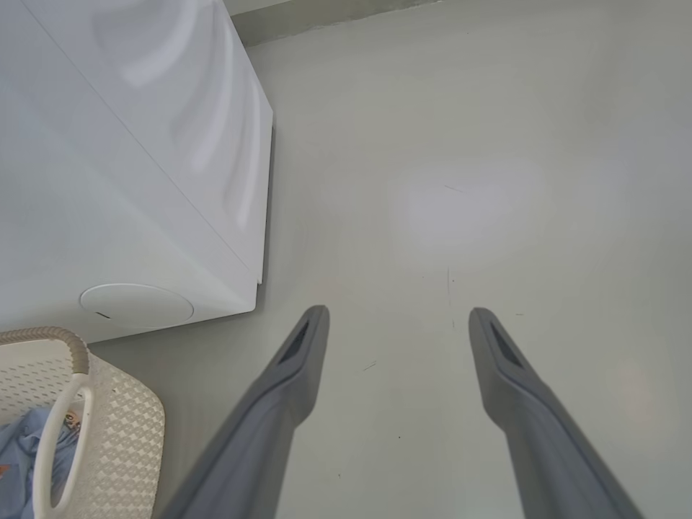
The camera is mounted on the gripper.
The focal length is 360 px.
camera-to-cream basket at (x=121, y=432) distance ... 32.9 centimeters
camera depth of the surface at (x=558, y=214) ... 41.3 centimeters
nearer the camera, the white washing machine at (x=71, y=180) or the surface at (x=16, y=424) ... The white washing machine at (x=71, y=180)
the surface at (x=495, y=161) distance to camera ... 48.6 centimeters
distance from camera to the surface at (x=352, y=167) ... 55.1 centimeters
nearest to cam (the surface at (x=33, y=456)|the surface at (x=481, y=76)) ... The surface at (x=33, y=456)
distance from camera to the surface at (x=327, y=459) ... 34.2 centimeters
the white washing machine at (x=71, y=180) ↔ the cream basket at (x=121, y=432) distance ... 22.1 centimeters
